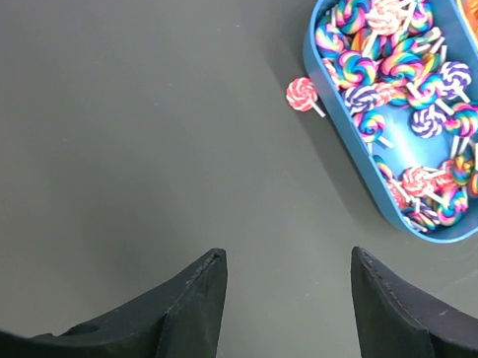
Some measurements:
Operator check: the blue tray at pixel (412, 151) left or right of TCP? Going by the photo, right.
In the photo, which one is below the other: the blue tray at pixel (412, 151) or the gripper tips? In the photo, the gripper tips are below the blue tray at pixel (412, 151).
